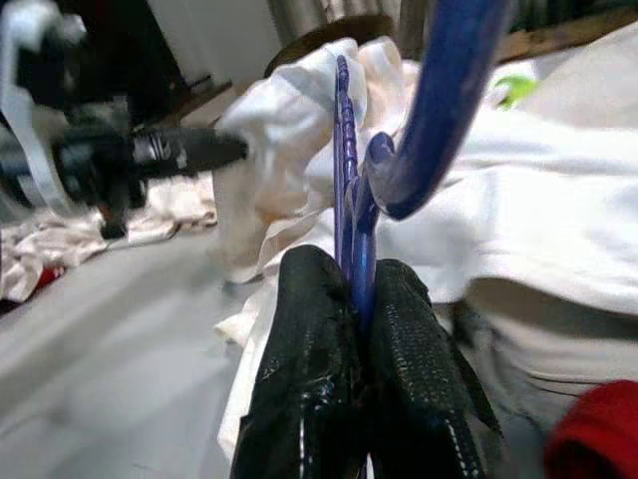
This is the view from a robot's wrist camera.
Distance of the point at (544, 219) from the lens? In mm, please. 130 millimeters
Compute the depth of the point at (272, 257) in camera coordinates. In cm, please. 28.1 centimeters
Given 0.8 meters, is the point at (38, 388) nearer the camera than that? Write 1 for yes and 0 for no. 1
